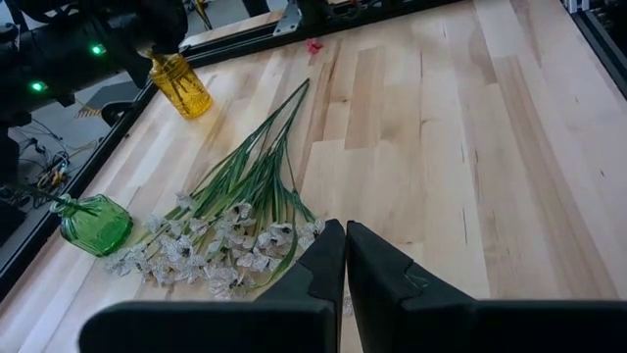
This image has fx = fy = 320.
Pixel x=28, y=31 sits 10.6 in from the camera.
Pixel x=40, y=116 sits 130.1 in from the camera.
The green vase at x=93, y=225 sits 15.1 in from the camera.
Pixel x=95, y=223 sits 15.2 in from the camera.
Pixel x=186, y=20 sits 13.3 in from the camera.
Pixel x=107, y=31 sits 10.9 in from the camera.
